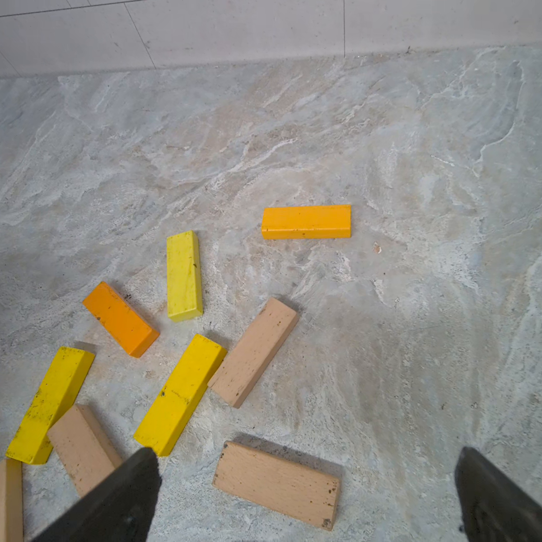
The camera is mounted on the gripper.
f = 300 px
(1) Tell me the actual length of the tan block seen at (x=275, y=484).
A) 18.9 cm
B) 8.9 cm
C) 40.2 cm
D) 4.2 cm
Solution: B) 8.9 cm
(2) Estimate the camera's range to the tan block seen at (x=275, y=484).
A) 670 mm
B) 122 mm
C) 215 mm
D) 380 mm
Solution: C) 215 mm
